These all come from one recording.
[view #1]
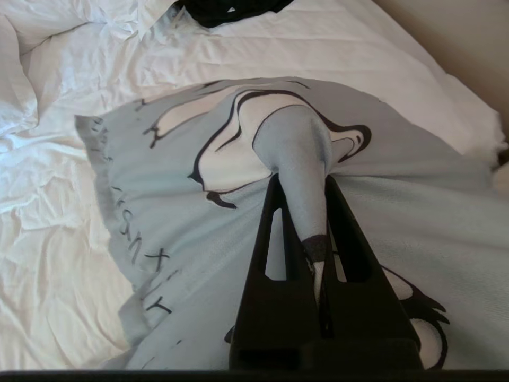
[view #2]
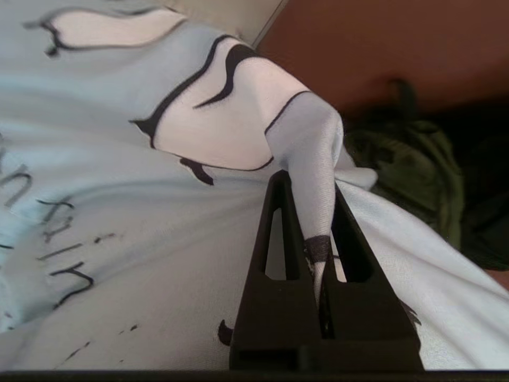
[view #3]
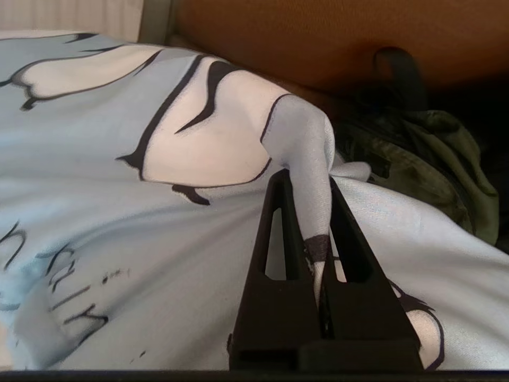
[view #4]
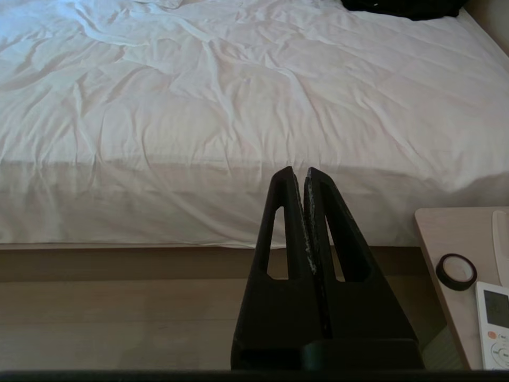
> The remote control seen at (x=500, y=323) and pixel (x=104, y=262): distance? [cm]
about 98.9 cm
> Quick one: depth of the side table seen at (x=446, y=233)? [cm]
about 58.4 cm
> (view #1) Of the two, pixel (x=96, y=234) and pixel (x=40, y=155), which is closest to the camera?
pixel (x=96, y=234)
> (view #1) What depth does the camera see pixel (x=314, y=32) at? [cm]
about 86.1 cm
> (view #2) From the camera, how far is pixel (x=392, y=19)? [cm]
about 44.3 cm
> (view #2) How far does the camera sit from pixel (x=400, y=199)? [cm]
about 61.7 cm
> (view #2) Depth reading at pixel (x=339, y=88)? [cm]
about 63.8 cm
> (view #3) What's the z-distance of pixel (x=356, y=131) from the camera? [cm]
about 41.5 cm
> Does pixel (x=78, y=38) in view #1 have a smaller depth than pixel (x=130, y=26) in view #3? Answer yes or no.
no
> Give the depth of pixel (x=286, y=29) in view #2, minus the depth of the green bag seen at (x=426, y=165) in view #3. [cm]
19.0 cm
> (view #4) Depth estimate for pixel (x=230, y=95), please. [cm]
about 72.8 cm
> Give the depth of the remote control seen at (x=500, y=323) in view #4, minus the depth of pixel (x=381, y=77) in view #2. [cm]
-11.2 cm
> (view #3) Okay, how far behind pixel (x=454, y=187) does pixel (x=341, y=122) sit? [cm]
about 9.2 cm
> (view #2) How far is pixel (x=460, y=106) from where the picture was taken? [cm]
about 56.7 cm
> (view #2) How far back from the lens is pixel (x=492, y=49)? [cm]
about 43.3 cm
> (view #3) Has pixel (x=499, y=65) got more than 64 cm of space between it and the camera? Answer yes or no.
no
